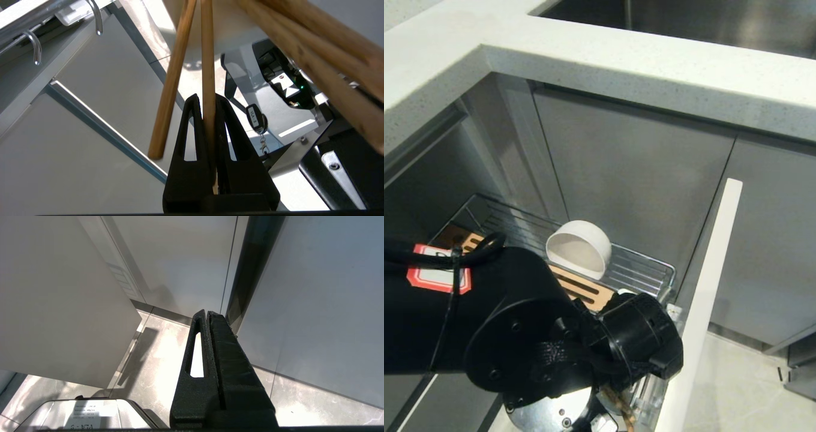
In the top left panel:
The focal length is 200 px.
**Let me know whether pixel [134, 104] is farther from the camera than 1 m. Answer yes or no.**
No.

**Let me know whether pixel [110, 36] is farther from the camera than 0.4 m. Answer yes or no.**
Yes.

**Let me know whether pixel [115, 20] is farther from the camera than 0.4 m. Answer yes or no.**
Yes.

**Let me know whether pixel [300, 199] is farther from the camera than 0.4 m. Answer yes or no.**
No.

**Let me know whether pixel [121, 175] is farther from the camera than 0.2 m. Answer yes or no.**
Yes.

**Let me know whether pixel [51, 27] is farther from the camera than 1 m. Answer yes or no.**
No.

